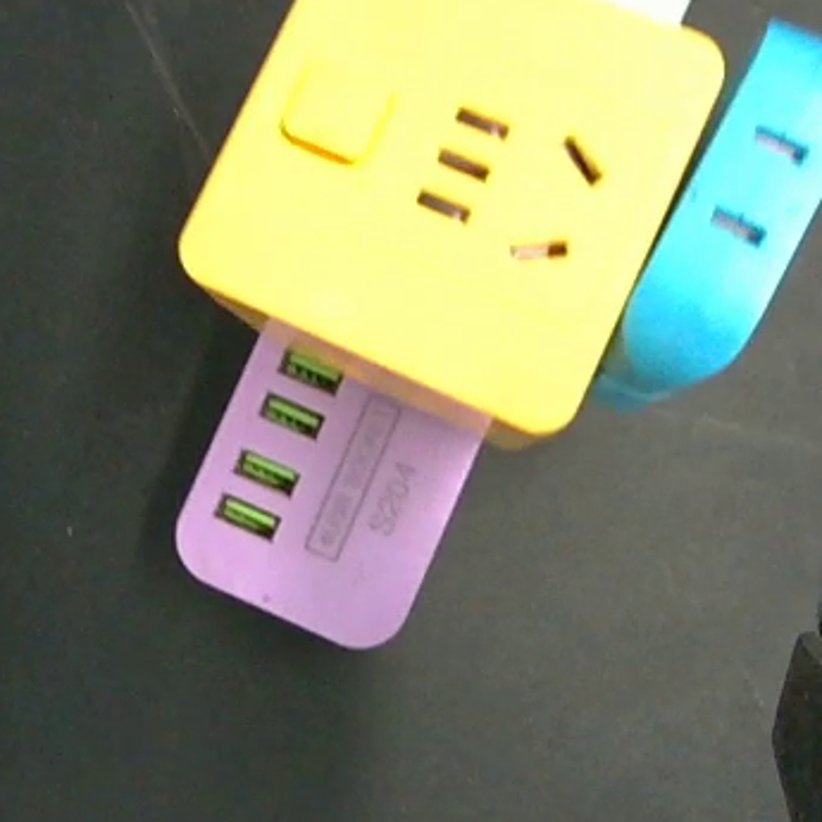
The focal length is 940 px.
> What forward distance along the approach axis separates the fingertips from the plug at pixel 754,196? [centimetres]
About 5.0 centimetres.
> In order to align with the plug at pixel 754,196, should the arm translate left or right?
Right, no doubt.
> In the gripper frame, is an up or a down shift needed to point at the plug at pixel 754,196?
Move up.
